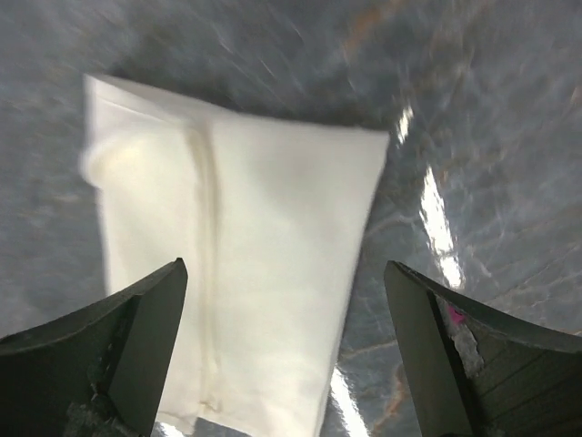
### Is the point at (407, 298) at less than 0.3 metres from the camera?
yep

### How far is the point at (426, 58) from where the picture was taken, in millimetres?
174

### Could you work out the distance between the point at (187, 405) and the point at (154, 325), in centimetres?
19.8

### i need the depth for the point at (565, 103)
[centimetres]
16.8

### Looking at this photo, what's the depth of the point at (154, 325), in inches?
4.5

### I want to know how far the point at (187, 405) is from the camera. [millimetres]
275

